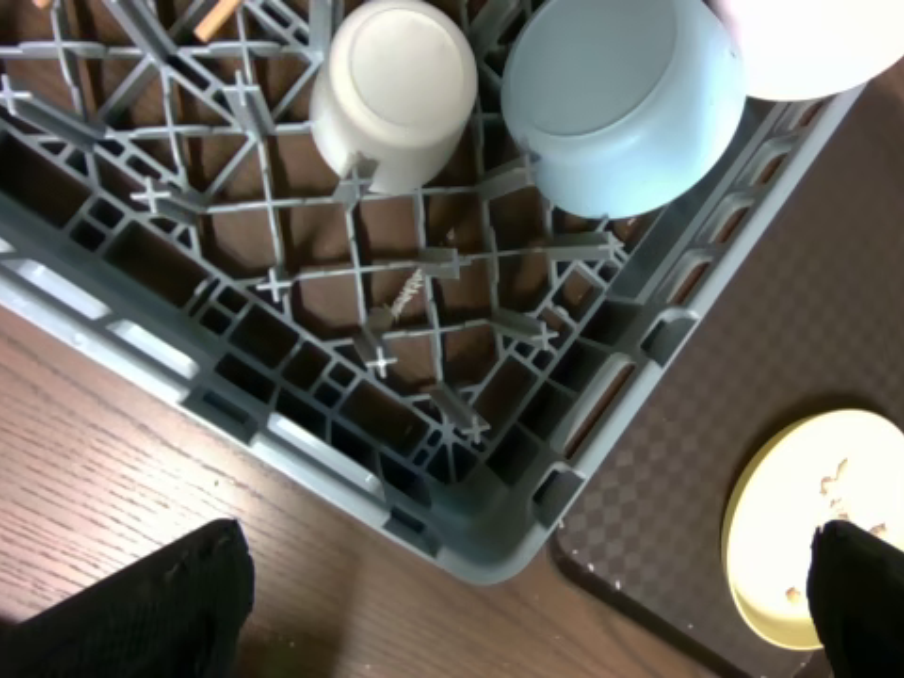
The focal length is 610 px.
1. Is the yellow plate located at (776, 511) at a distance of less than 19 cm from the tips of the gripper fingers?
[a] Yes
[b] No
b
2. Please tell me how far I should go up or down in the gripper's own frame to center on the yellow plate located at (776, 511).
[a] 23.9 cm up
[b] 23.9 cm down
b
